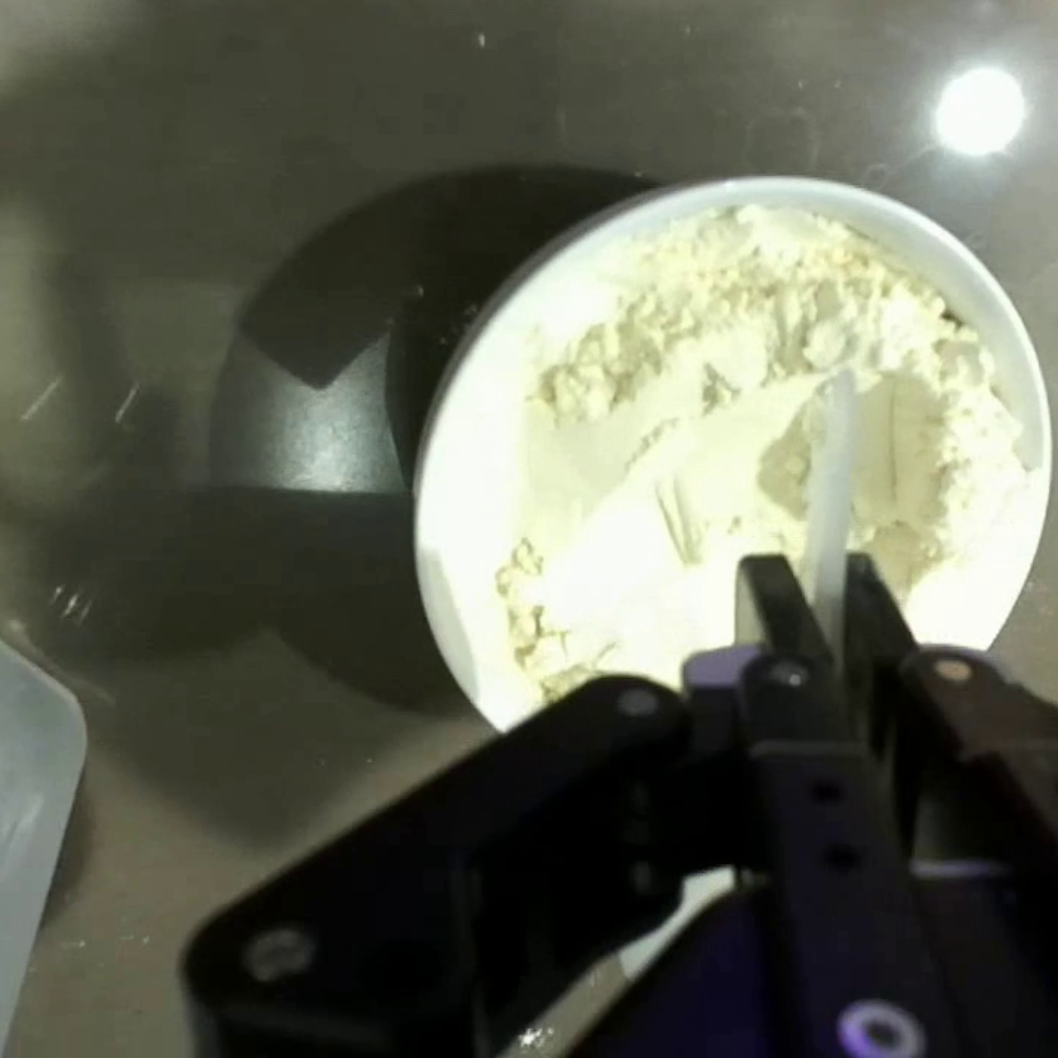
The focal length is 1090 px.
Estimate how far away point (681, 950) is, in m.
0.09
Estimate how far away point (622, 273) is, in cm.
24.5
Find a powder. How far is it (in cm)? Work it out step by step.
Pixel: (767, 301)
Endpoints: (522, 509), (977, 339)
Apparent size = √((977 - 522)² + (509 - 339)²) = 486 px
Actual size ≈ 11.9 cm
Distance from the camera = focal length · actual size / apparent size = 1090 · 11.9 / 486 = 26.7 cm
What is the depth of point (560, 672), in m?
0.29
